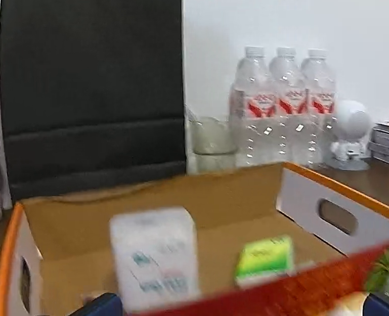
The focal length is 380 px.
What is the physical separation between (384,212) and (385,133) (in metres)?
0.48

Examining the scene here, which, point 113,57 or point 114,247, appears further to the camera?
point 113,57

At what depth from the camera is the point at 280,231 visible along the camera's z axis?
443mm

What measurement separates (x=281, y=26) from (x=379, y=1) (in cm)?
25.2

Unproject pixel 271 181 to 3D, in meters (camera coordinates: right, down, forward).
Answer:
(0.099, 0.030, 0.482)

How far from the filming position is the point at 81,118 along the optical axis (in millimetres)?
491

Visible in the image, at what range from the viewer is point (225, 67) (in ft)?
2.13

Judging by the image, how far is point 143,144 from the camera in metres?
0.52

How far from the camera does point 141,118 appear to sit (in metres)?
0.51

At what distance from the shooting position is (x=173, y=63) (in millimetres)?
502

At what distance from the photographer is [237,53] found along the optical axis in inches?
25.55

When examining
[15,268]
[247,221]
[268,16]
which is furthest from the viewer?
[268,16]

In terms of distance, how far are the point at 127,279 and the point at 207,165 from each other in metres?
0.37

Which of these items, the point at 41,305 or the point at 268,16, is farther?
the point at 268,16

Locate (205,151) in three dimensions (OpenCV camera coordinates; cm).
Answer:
(1.8, -1.0, 62.2)

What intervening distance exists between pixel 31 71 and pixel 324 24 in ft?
1.74

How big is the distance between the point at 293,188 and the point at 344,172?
0.875 feet

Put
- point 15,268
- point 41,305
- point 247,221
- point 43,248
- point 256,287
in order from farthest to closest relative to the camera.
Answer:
point 247,221 → point 43,248 → point 41,305 → point 15,268 → point 256,287

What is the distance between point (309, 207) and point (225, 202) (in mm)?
103

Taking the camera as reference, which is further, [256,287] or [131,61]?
[131,61]

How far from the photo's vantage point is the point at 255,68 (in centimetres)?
62.7

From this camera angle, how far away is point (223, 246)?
0.42 m

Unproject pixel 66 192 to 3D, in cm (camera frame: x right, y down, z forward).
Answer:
(-17.8, 4.4, 50.1)
